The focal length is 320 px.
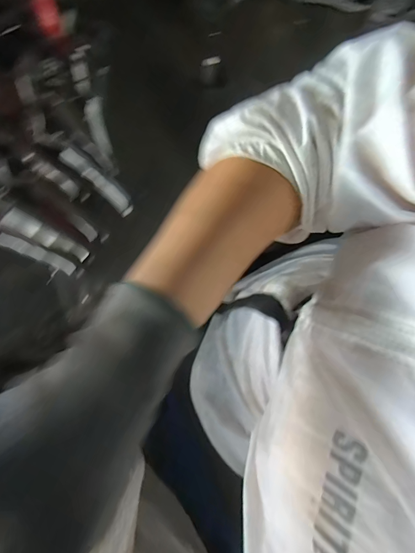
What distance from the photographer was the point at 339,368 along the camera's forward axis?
0.204 m

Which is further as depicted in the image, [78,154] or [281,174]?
[78,154]

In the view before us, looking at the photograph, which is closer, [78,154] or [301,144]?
[301,144]

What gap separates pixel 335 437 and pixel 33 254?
1.164ft

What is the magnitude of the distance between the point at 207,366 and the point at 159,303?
1.032 ft

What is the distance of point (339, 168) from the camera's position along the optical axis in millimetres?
200

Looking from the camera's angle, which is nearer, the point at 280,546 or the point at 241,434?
the point at 280,546

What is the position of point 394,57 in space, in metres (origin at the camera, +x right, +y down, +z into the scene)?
(0.102, -0.123, 0.184)

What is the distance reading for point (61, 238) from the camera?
1.252ft

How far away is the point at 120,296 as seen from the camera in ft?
0.480

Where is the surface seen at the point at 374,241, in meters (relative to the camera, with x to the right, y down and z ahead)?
(0.108, -0.025, 0.227)

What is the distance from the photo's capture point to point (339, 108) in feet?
0.643

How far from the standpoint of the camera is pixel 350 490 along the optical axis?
0.185m

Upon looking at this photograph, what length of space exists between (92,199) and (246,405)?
1.006 ft

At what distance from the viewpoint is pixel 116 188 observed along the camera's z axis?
403mm

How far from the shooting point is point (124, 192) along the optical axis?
16.06 inches

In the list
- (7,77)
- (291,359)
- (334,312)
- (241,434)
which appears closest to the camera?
(334,312)

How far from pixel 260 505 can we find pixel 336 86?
0.288 meters

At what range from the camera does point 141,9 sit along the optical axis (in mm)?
479

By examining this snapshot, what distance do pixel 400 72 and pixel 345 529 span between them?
24.1 centimetres

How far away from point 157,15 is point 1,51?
0.248 m

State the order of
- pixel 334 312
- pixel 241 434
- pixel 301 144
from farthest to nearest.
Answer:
pixel 241 434 → pixel 334 312 → pixel 301 144

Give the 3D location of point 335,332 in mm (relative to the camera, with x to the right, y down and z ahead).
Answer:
(76, 33, 211)
